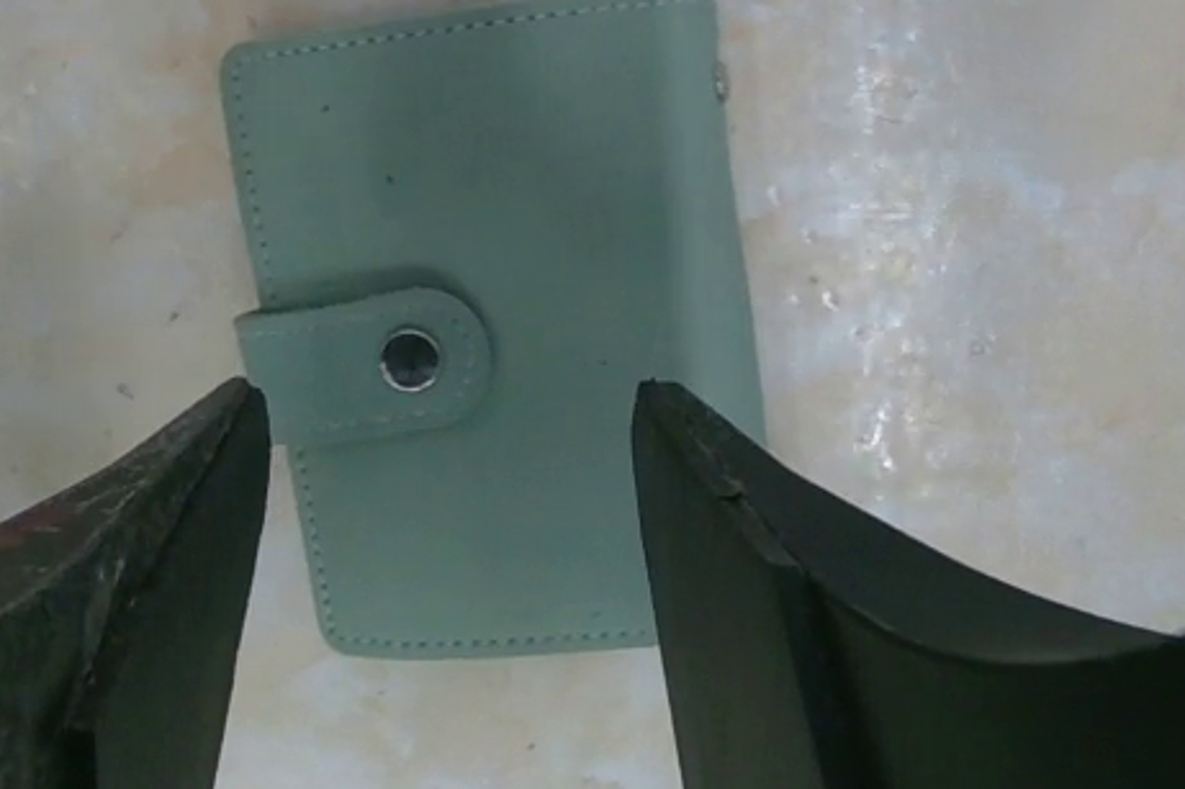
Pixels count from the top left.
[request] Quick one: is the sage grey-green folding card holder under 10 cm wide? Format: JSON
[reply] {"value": true}
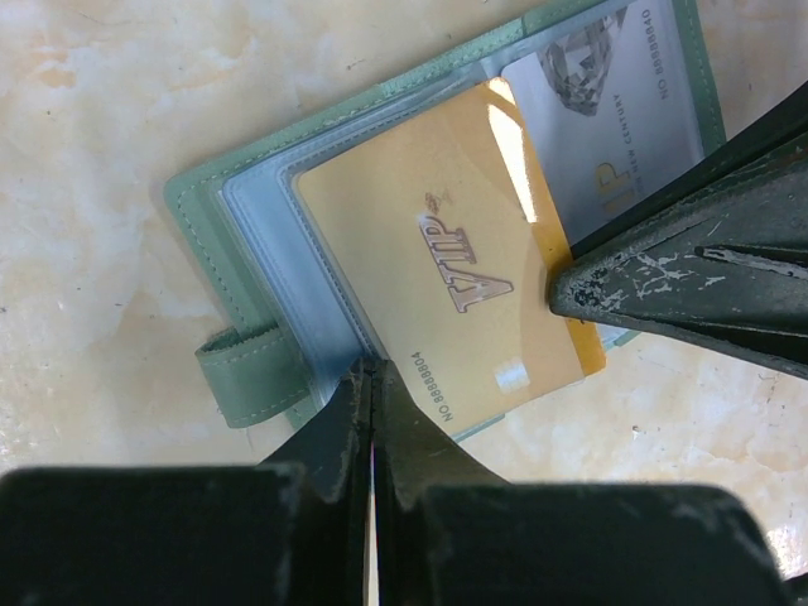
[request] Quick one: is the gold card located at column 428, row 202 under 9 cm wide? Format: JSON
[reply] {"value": true}
